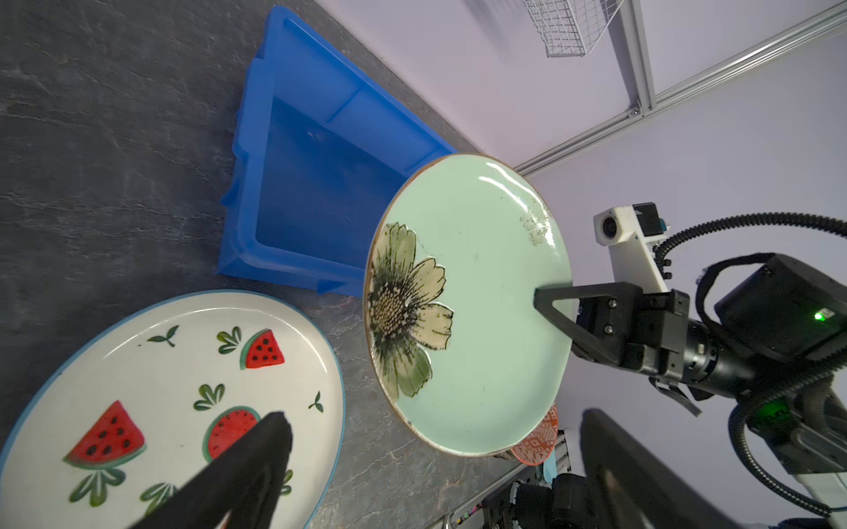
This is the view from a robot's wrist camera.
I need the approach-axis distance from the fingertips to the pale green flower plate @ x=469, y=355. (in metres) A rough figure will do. 0.11
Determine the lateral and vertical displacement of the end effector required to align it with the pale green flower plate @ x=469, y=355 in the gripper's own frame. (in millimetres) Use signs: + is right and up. [31, -71]
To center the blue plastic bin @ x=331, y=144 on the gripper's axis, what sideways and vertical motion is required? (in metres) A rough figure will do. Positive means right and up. [-0.13, 0.04]
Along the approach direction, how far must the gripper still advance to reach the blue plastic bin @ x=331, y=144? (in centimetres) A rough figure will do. 37
